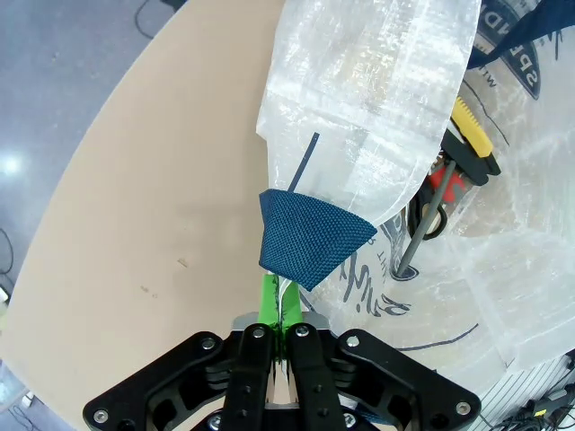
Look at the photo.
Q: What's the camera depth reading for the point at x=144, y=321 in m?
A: 0.353
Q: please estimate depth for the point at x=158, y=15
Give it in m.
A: 1.162
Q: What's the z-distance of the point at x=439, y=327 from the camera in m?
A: 0.362
